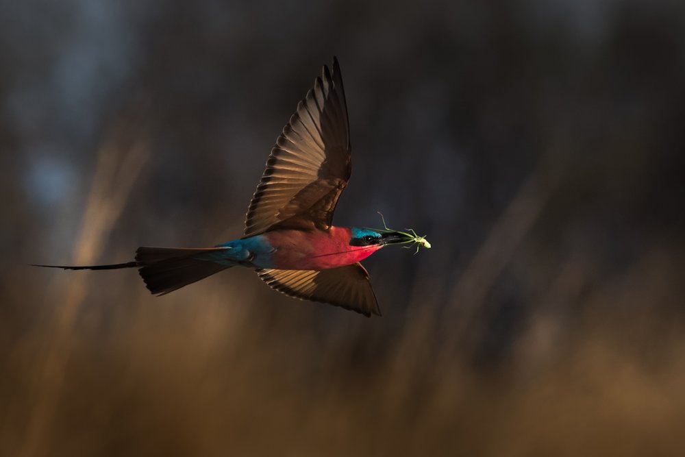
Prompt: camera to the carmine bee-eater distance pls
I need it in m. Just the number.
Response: 0.945

